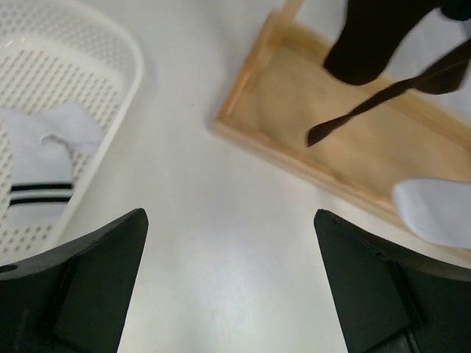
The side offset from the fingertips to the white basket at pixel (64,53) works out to 25 cm to the left.
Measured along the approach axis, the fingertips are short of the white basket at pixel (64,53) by 33 cm.
